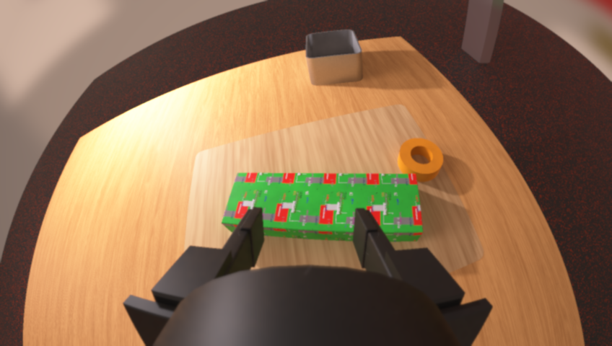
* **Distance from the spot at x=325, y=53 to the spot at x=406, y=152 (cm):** 35.4
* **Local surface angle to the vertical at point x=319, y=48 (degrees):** 0
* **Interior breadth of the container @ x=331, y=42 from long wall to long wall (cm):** 10.2
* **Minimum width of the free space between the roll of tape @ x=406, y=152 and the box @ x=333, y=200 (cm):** 1.0
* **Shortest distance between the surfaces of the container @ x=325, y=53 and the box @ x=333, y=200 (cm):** 23.5
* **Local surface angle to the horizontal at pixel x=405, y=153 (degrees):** 0
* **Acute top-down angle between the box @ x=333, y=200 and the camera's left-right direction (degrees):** 7
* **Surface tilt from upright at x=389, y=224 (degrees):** 90
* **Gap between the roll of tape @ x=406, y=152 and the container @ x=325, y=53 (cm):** 19.1
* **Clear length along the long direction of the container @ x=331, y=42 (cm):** 12.9
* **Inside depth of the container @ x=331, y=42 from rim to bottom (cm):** 6.0
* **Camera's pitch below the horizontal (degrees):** 53
